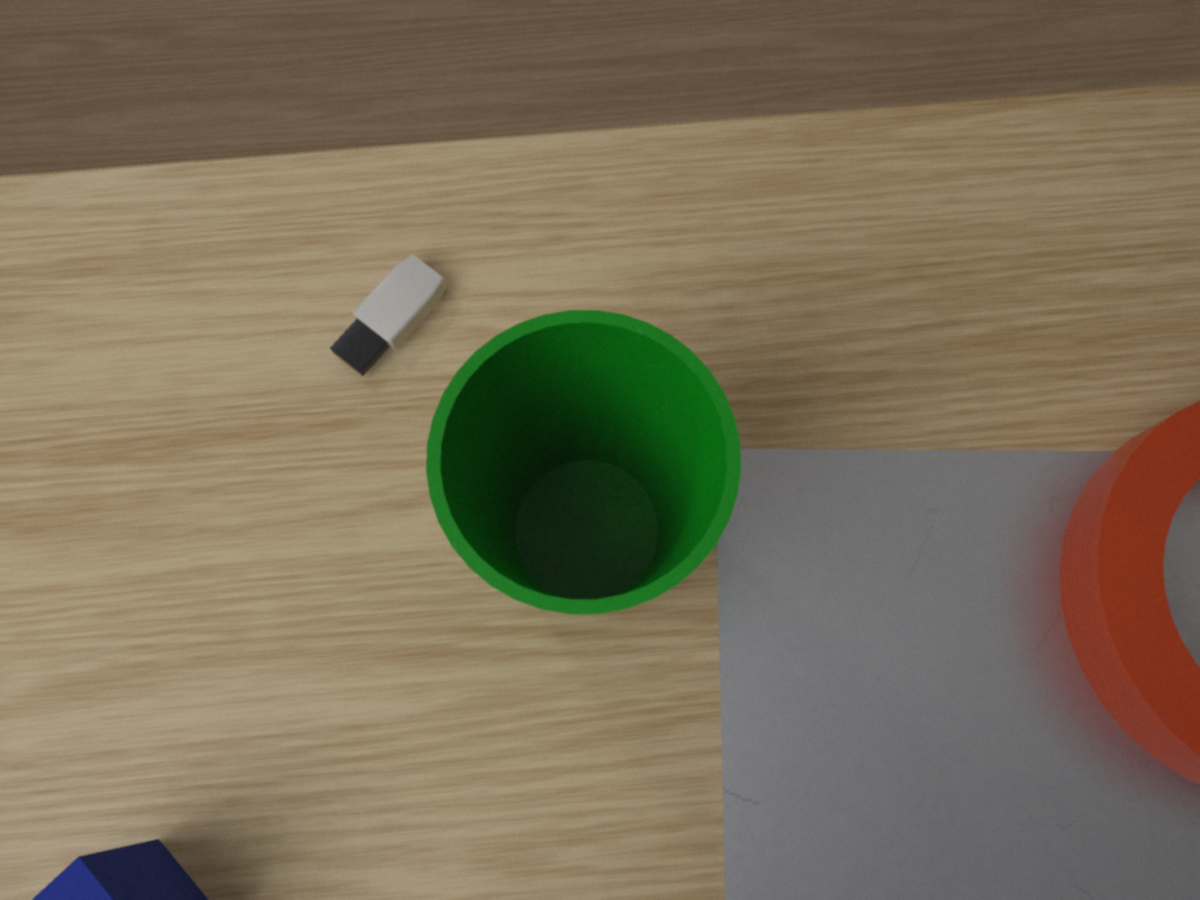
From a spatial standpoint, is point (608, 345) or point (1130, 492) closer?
point (608, 345)

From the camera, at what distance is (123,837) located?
285 mm

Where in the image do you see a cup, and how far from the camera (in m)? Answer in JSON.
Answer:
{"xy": [583, 462], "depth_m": 0.308}

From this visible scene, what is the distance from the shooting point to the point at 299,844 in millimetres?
285

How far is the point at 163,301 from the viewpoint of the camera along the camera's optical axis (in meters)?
0.325

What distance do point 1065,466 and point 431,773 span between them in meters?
0.199

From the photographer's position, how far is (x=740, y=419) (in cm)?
31.6

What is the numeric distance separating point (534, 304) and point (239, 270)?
90 mm

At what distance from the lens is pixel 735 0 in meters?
1.348

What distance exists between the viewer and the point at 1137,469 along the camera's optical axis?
0.287m

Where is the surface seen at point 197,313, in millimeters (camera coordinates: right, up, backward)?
(-121, 41, -324)

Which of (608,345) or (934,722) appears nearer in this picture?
(608,345)

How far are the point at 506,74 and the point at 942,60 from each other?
0.536m

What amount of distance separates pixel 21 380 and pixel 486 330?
138 mm

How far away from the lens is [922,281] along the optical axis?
12.90 inches

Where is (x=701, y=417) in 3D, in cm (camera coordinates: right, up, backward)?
(2.3, 0.7, -23.9)

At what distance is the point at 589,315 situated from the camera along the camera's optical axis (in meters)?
0.234

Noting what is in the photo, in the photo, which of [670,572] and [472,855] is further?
[472,855]
